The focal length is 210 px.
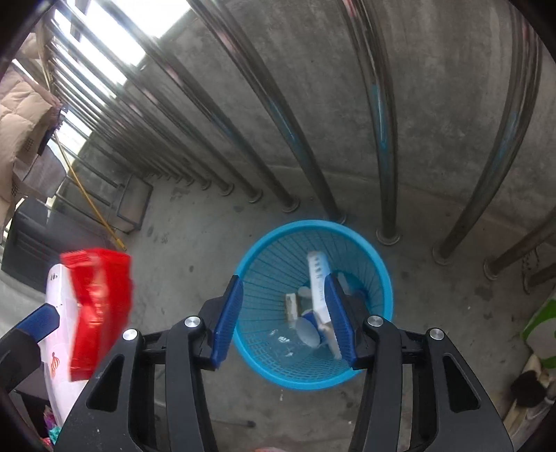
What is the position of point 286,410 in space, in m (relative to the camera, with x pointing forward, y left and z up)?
(0.368, -0.006, -0.435)

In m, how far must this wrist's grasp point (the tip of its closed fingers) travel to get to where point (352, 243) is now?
0.178

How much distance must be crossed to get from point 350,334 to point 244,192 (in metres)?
0.632

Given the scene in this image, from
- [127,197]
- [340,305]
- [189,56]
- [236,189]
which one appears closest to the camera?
[340,305]

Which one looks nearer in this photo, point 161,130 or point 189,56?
point 189,56

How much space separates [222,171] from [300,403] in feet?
2.530

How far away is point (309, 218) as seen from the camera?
1.898 feet

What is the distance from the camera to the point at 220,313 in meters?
0.080

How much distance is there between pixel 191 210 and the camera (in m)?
0.832

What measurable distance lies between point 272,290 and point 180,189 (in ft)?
2.643

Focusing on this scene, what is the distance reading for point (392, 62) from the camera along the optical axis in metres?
0.215

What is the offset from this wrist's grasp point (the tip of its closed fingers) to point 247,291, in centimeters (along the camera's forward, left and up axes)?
(22.0, 6.3, -7.2)

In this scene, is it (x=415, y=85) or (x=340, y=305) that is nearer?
(x=340, y=305)

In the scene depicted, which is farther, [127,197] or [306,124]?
[127,197]

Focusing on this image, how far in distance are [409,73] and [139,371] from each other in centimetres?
40.9

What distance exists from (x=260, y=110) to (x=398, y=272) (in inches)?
19.73

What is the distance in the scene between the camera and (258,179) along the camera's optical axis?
71.9cm

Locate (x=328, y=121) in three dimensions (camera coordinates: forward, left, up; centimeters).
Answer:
(40.4, -9.6, 22.5)

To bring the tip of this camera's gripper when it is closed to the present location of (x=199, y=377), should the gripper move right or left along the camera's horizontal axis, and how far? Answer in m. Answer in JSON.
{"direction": "left", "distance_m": 0.027}

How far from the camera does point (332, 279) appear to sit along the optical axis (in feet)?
0.359

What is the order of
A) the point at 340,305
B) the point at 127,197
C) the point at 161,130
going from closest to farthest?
the point at 340,305
the point at 161,130
the point at 127,197

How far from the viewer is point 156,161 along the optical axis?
95.3 centimetres

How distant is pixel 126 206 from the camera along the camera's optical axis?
0.947 m

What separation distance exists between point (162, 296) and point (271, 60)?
83.9cm

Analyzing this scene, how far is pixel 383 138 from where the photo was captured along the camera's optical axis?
234mm

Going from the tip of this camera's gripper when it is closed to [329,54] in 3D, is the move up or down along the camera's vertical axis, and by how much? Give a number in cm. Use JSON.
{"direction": "up", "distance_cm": 31.5}

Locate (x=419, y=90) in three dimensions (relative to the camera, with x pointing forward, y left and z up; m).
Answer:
(0.236, -0.219, 0.220)
